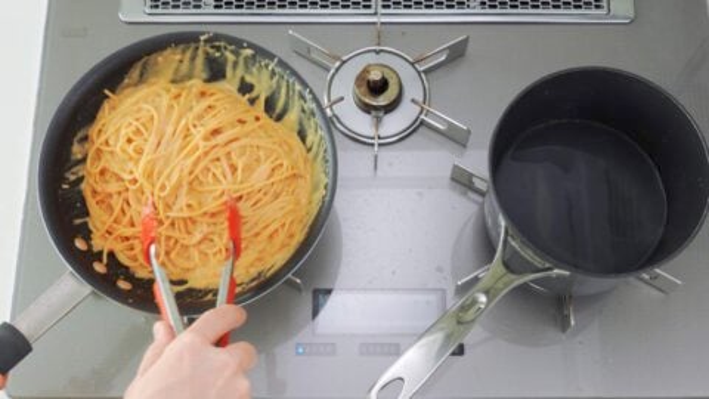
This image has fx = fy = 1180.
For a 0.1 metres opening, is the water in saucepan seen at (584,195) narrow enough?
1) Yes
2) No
2
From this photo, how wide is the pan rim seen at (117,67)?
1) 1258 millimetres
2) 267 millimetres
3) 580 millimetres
2
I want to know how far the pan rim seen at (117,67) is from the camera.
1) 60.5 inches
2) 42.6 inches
2
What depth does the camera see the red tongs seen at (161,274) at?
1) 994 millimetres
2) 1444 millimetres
1
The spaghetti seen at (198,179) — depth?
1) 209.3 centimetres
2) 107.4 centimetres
2
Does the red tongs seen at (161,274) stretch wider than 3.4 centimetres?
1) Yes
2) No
1
